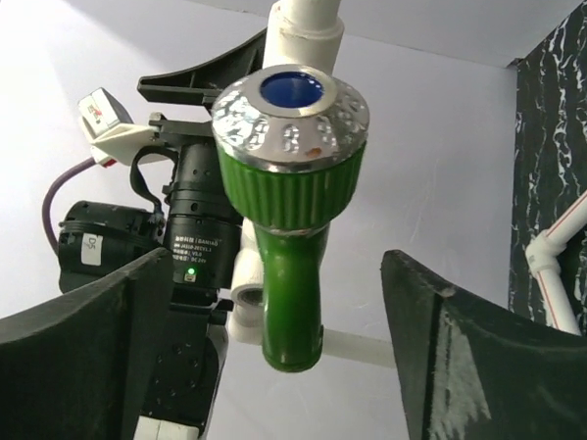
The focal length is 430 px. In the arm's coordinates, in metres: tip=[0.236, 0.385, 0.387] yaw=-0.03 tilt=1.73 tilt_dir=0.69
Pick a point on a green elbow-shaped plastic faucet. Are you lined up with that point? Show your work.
Green elbow-shaped plastic faucet: pixel (290, 116)
Going straight down, the gripper lands: right of the image
Offset right in the image ≈ 0.040 m (measured parallel to the ground, though from here the point appears left of the landing spot)
Offset up in the image ≈ -0.055 m
Image right, in the arm's axes = (cos(yaw), sin(yaw)) = (cos(-0.03), sin(-0.03)) = (1.000, -0.030)
Image up, in the arm's axes = (-sin(yaw), cos(yaw)) = (0.030, 1.000)
Move = offset right × image right + offset up × image up = 0.040 × (1.000, -0.030) + (-0.055) × (0.030, 1.000) = (0.038, -0.056) m
Target = tip + move = (0.236, 0.385) + (0.038, -0.056) = (0.274, 0.329) m
Length of the move = √(0.038² + (-0.056)²) = 0.068 m
Lined up (within 0.02 m)? 0.068 ≥ 0.02, so no
